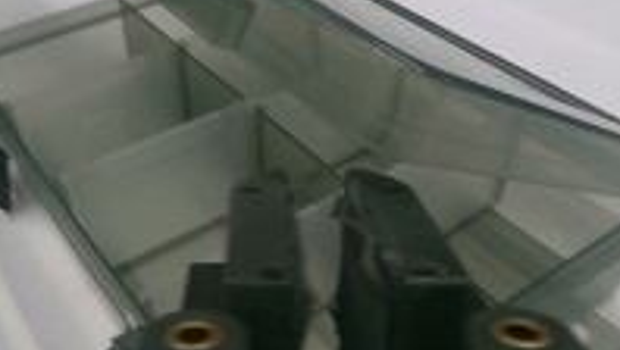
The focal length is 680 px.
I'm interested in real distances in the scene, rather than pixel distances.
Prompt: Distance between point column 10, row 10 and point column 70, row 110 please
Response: around 6.2 inches

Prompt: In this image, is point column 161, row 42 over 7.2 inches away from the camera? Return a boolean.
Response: true

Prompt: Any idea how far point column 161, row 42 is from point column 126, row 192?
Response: around 3.0 inches

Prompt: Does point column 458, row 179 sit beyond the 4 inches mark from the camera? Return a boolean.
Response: true

